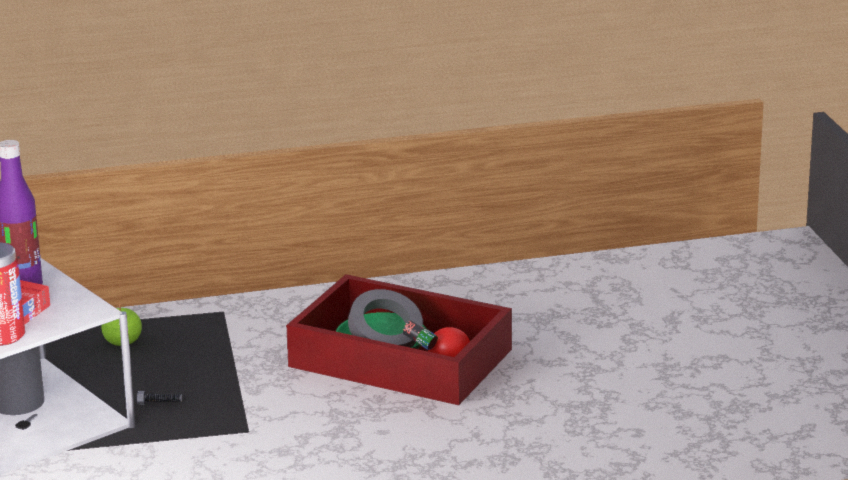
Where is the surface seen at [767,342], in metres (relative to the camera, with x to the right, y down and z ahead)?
(0.554, 0.165, 3.580)

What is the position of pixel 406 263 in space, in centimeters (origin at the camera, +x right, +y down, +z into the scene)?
(-3.3, 4.4, 415.0)

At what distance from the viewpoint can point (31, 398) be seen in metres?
3.389

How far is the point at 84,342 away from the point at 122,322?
350 millimetres

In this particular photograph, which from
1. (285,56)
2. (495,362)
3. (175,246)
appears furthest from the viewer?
(285,56)

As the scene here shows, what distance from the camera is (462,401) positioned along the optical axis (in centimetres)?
341.9

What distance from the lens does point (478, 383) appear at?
346.6 cm

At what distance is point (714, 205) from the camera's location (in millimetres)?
4254

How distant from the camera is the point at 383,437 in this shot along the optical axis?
130.91 inches

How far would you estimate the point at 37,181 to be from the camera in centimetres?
391.1

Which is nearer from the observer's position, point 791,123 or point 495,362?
point 495,362

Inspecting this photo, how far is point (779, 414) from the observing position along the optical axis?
3.369 m

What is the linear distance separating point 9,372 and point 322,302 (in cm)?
52.0

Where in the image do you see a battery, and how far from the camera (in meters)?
(420, 335), 3.457 meters

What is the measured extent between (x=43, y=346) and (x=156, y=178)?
519mm

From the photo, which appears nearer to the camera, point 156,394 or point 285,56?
point 156,394

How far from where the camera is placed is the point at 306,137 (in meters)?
6.594

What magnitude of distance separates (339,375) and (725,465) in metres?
0.636
